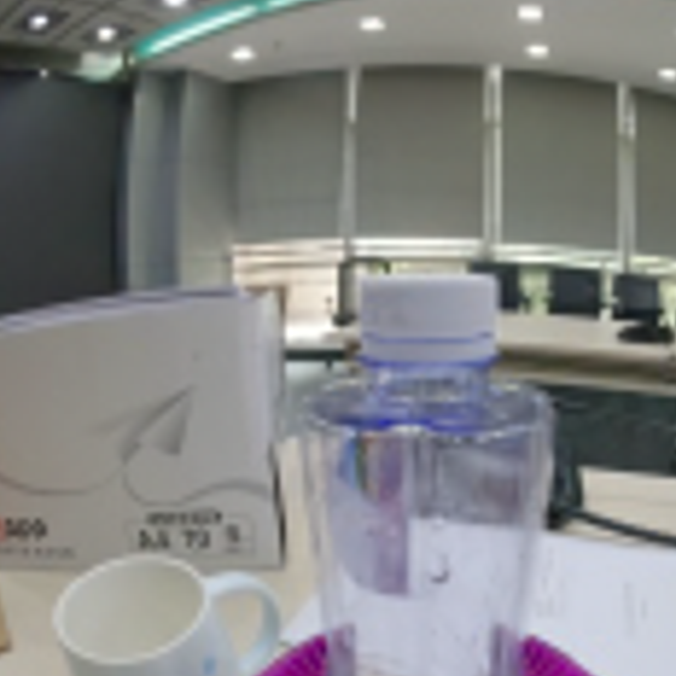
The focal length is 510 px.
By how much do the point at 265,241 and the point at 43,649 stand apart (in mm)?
5174

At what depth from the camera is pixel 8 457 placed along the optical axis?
35.4cm

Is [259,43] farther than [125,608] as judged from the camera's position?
Yes

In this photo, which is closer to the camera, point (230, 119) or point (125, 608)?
point (125, 608)

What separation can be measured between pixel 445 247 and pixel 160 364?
4742 millimetres

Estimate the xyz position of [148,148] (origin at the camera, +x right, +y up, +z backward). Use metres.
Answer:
(-1.826, 1.842, -4.321)

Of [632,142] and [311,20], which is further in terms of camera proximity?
[632,142]

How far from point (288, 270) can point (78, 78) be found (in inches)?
118.79

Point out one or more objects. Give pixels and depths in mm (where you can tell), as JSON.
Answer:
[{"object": "clear bottle", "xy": [428, 550]}, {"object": "white mug", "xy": [160, 655], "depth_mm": 167}, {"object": "white folded card", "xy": [113, 445], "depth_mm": 356}]

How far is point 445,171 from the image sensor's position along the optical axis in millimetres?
4757

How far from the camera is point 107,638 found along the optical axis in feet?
0.705

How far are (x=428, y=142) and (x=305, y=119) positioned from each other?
1287 millimetres

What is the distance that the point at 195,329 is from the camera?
34.3cm

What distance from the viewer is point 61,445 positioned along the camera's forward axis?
35.5 centimetres

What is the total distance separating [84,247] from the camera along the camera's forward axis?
3.955 meters

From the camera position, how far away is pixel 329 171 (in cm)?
501.5

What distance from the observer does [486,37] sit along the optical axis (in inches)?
147.63

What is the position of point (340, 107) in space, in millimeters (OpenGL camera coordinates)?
(-64, 2403, -4898)
